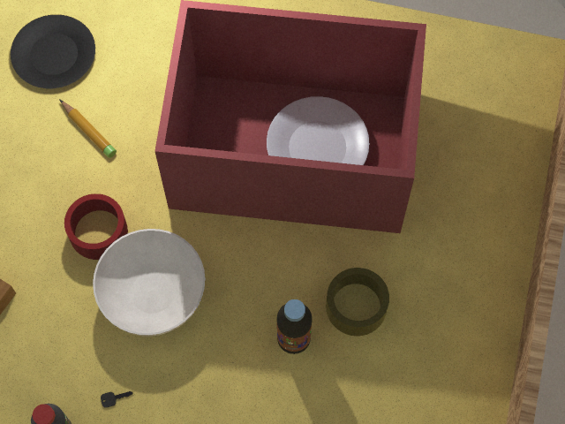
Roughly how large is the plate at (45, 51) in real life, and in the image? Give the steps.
Real size ≈ 14.4 cm
Opposite edges: (11, 51), (94, 51)
Size in pixels = 94 - 11 = 83 px
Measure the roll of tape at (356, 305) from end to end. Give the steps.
Real size ≈ 10.4 cm
Opposite edges: (349, 334), (365, 268)
Size in pixels = sqrt((365 - 349)^2 + (334 - 268)^2) = 68 px
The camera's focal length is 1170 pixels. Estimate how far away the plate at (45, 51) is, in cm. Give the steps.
Distance from the camera = focal length * real size / size in pixels = 1170 * 14.4 / 83 = 203.0 cm
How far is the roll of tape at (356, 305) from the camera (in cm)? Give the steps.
Distance from the camera = focal length * real size / size in pixels = 1170 * 10.4 / 68 = 178.9 cm
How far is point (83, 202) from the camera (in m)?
1.873
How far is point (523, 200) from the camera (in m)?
1.923
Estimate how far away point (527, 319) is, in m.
1.800
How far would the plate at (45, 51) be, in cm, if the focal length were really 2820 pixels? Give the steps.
Distance from the camera = focal length * real size / size in pixels = 2820 * 14.4 / 83 = 489.3 cm
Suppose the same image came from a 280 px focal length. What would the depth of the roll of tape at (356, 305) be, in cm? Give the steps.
Distance from the camera = focal length * real size / size in pixels = 280 * 10.4 / 68 = 42.8 cm
